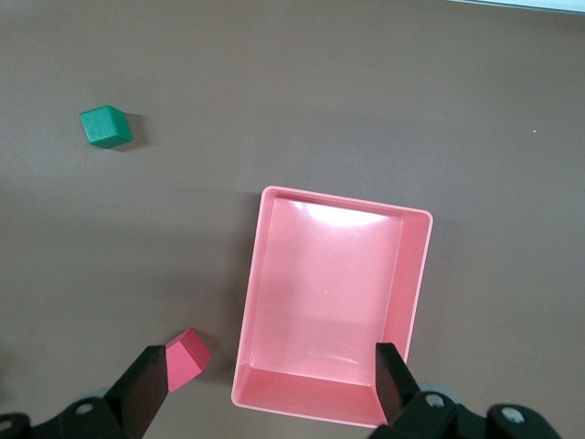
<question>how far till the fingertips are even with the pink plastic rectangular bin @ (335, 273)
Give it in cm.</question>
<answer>42.0 cm</answer>
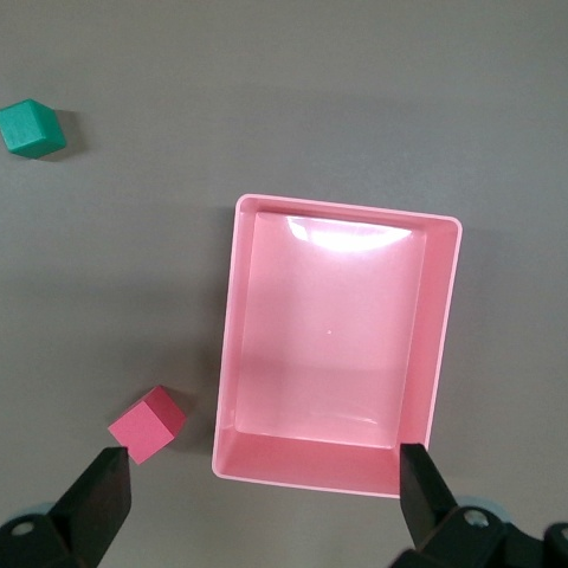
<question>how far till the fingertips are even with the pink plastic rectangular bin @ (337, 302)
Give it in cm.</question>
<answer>42.6 cm</answer>
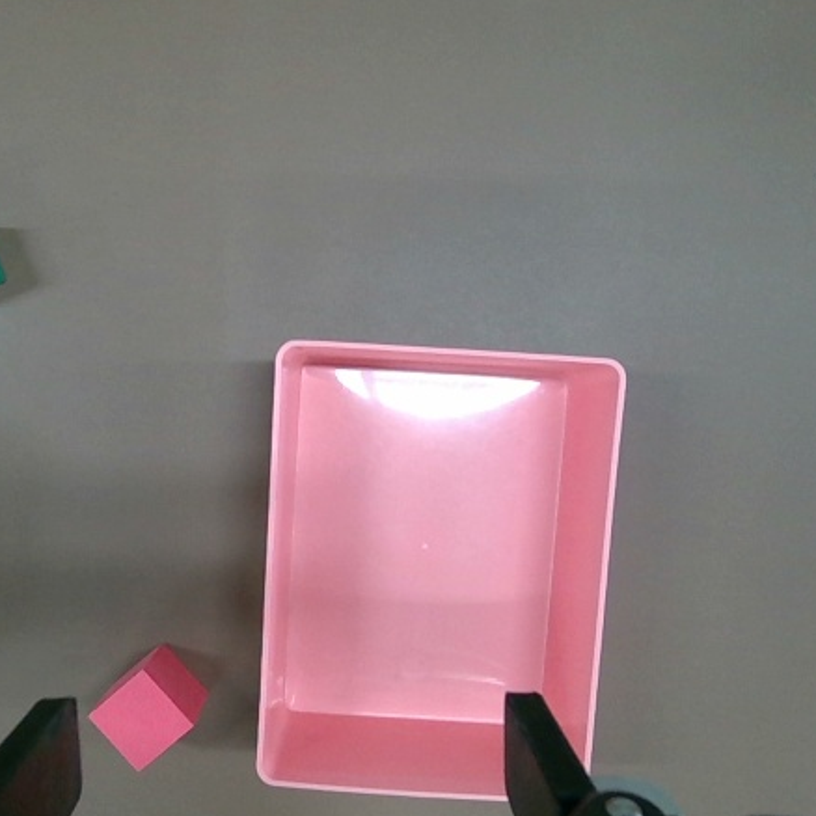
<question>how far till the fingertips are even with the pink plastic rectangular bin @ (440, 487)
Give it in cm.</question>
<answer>43.0 cm</answer>
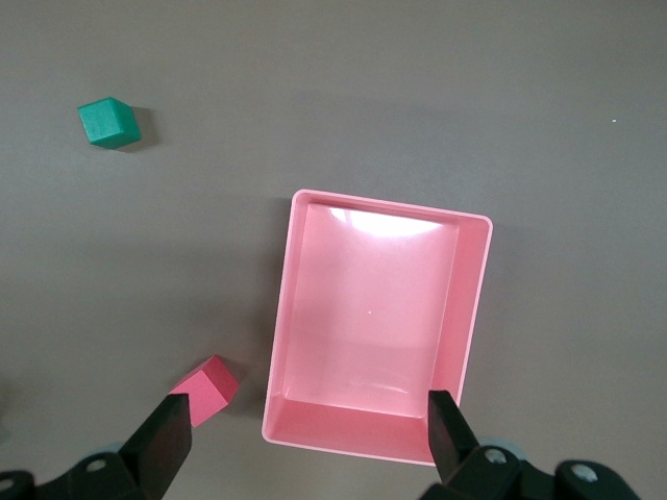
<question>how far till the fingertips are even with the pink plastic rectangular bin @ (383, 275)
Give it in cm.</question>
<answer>41.6 cm</answer>
